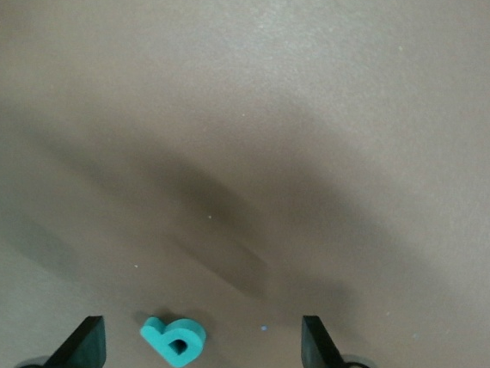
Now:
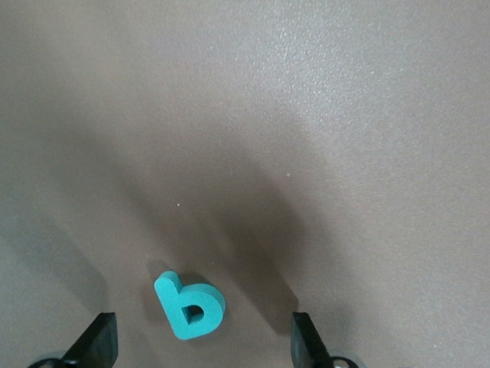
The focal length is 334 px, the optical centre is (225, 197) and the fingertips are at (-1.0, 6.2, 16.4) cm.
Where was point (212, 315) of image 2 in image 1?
[194, 345]
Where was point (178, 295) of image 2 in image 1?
[162, 335]
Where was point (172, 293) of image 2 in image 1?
[156, 335]
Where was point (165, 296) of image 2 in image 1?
[151, 338]
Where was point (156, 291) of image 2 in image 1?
[143, 336]
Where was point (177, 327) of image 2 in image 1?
[169, 357]
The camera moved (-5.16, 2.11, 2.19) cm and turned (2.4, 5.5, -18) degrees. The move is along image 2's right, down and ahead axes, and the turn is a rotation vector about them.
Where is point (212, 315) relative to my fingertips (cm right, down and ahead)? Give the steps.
In image 1: (194, 345)
Lens distortion: small
Without the rotation = (194, 345) rotated by (-2.4, -5.5, 18) degrees = (112, 342)
Disparity in x = 112 − 212 = -100 px
Pixels from centre = 112 − 225 = -113 px
Depth = (focal length × move right − pixels from centre × move ahead) / disparity = (334 × (-5.16) − (-113) × 2.19) / (-100) = (-1723.44 − (-247.47)) / (-100) = -1475.97 / (-100) = 14.8 cm
Right of the camera = (x − centre x) × depth / focal length = (212 − 225) × 14.8 / 334 = -0.6 cm
Down from the camera = (y − centre y) × depth / focal length = (315 − 197) × 14.8 / 334 = 5.2 cm
Offset = (right, down, depth) − fingertips = (-0.6, 5.2, 14.8) − (-1.0, 6.2, 16.4) = (0.4, -1.0, -1.6) cm
Between the fingers? maybe
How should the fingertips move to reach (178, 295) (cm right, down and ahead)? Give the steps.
In image 1: (162, 335)
Lens distortion: small
Without the rotation = (162, 335) rotated by (-2.4, -5.5, 18) degrees = (83, 323)
Disparity in x = 83 − 178 = -95 px
Pixels from centre = 83 − 225 = -142 px
Depth = (focal length × move right − pixels from centre × move ahead) / disparity = (334 × (-5.16) − (-142) × 2.19) / (-95) = (-1723.44 − (-310.98)) / (-95) = -1412.46 / (-95) = 14.9 cm
Right of the camera = (x − centre x) × depth / focal length = (178 − 225) × 14.9 / 334 = -2.1 cm
Down from the camera = (y − centre y) × depth / focal length = (295 − 197) × 14.9 / 334 = 4.4 cm
Offset = (right, down, depth) − fingertips = (-2.1, 4.4, 14.9) − (-1.0, 6.2, 16.4) = (-1.1, -1.8, -1.5) cm
Between the fingers? no
